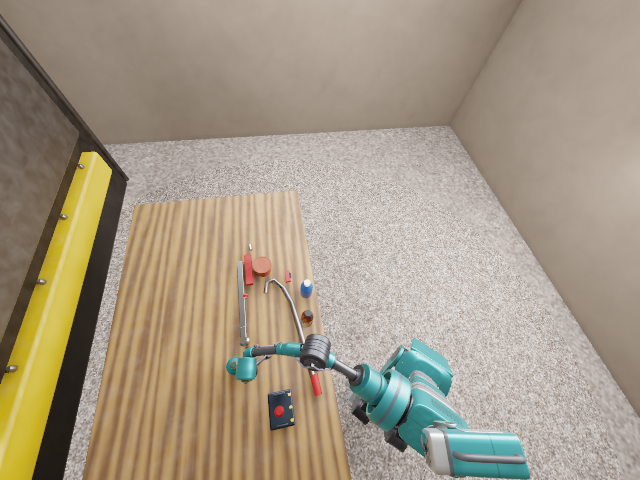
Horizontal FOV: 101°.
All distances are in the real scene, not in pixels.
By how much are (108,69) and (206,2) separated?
39.95 inches

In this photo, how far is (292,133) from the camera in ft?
10.07

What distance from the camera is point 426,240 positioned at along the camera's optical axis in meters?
2.49

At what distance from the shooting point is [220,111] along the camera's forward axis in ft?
8.79

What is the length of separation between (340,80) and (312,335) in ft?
8.58

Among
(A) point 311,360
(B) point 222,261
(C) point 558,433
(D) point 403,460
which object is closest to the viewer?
(A) point 311,360

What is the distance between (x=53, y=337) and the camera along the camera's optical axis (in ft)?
3.90

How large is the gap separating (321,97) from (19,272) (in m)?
2.65

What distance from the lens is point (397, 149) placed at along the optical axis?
3.10 meters

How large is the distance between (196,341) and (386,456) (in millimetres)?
1414

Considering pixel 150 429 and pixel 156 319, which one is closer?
pixel 150 429

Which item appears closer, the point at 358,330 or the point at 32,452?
the point at 32,452

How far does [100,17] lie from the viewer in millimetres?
1905

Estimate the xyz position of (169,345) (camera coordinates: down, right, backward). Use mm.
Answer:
(467, -666, -1160)

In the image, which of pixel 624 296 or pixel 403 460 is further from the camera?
pixel 624 296

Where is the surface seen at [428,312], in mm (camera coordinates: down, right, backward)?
(592, 886, -2140)

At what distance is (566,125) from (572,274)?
1.22m

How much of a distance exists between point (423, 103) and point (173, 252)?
3.07m

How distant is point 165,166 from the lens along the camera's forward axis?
8.782 ft

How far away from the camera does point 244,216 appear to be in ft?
5.02

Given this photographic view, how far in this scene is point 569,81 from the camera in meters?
2.05

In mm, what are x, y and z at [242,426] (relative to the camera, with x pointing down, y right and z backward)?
(739, -307, -1038)

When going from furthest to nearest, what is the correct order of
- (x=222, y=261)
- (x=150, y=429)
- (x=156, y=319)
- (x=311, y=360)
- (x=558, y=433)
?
1. (x=558, y=433)
2. (x=222, y=261)
3. (x=156, y=319)
4. (x=150, y=429)
5. (x=311, y=360)
